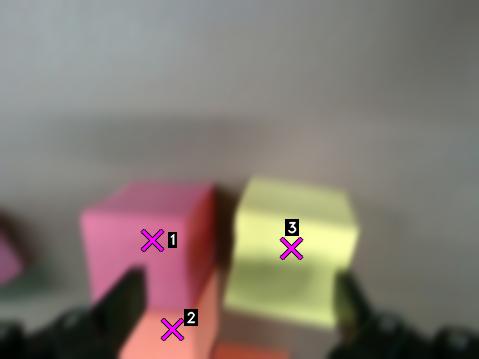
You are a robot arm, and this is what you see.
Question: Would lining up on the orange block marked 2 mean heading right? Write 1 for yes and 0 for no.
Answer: 0

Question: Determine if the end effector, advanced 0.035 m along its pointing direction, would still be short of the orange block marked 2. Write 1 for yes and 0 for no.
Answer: 0

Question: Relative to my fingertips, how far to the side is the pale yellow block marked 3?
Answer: Right: 0.026 m

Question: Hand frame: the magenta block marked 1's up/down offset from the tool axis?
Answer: Up: 0.022 m

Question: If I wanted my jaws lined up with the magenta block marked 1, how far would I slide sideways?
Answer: Left: 0.047 m

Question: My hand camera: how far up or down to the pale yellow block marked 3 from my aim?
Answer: Up: 0.019 m

